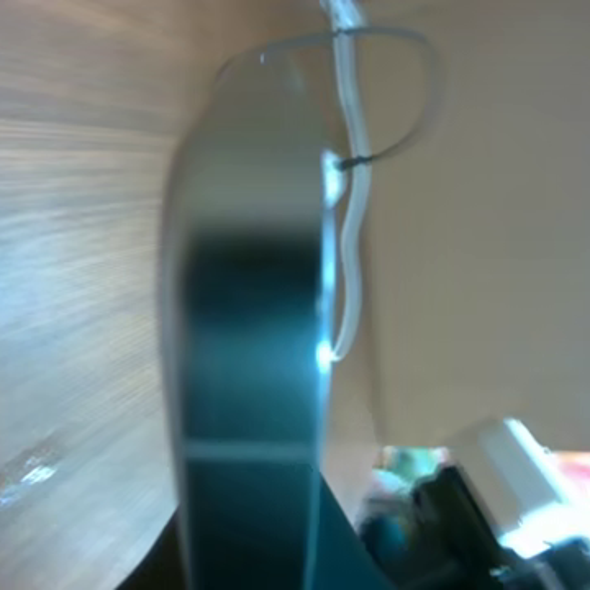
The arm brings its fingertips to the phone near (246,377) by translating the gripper 0 centimeters to the left, 4 centimeters up and 3 centimeters back.
